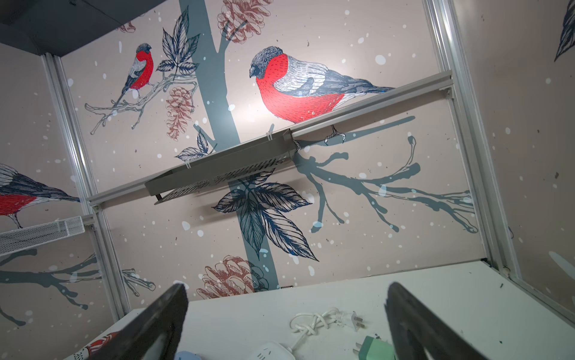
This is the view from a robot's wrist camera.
the green plug at column 376, row 349 distance (gripper tips) (cm): 32.6
